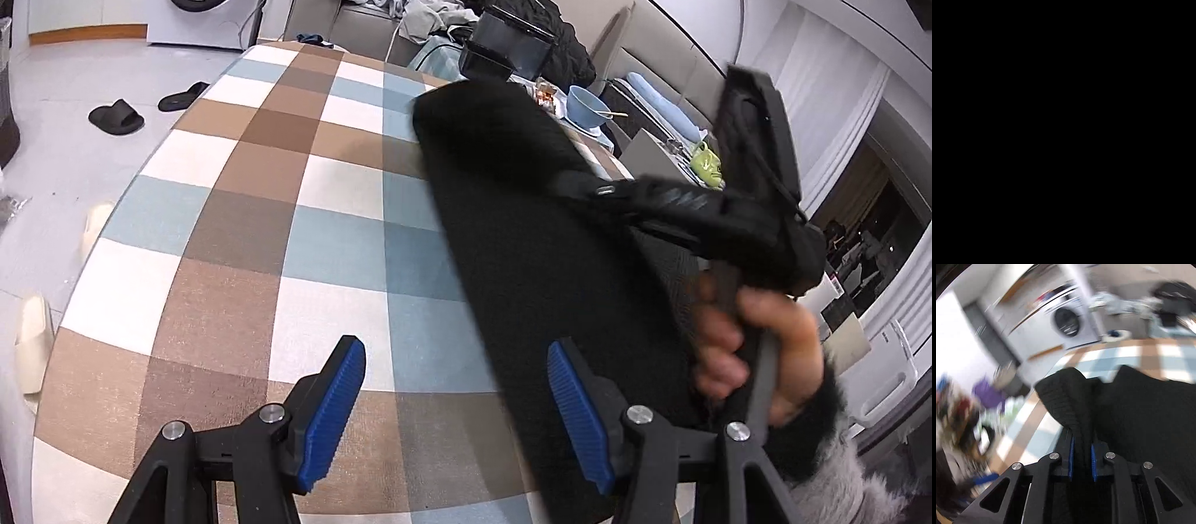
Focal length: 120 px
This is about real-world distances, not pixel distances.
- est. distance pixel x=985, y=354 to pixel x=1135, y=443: 7.9ft.
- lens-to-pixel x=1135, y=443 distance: 0.5ft.
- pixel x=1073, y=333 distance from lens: 6.2ft.
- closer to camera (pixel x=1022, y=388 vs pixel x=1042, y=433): Pixel x=1042, y=433.
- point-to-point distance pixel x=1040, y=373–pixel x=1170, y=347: 6.5ft.
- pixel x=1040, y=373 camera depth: 6.8ft.
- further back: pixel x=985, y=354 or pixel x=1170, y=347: Pixel x=985, y=354.
